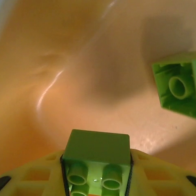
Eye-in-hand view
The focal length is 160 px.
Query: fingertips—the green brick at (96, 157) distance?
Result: 21 millimetres
